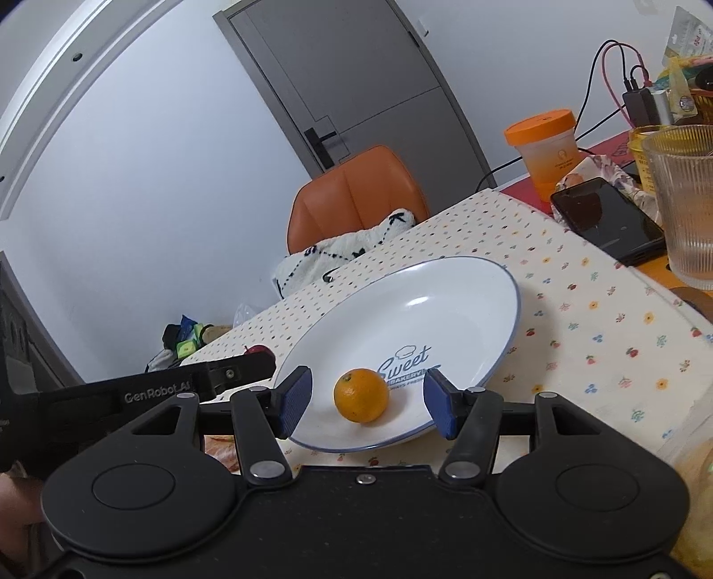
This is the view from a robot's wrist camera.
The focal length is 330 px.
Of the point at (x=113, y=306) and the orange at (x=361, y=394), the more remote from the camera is the point at (x=113, y=306).
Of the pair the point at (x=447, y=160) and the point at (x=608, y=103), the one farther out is the point at (x=447, y=160).
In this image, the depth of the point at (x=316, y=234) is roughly 105cm.
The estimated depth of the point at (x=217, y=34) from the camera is 129cm.
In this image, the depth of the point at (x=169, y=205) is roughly 166cm.
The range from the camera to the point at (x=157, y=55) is 128cm.
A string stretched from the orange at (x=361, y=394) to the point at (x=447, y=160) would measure 172cm.
